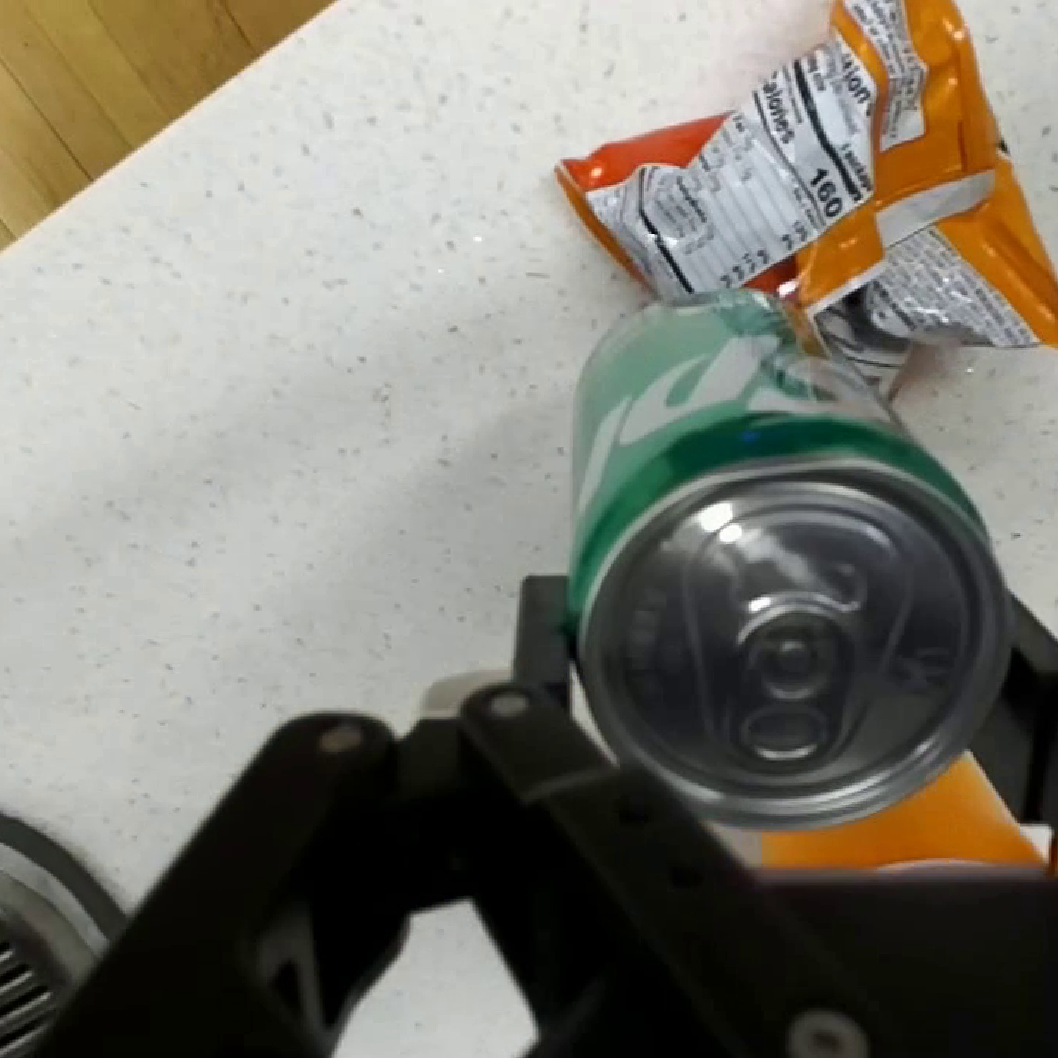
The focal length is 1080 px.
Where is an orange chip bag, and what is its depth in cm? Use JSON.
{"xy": [833, 196], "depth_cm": 25.5}
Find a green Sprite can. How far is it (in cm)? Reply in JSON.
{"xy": [788, 592], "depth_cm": 13.1}
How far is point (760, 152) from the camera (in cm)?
25.7
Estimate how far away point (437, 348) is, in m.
0.322
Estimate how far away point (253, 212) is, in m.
0.309
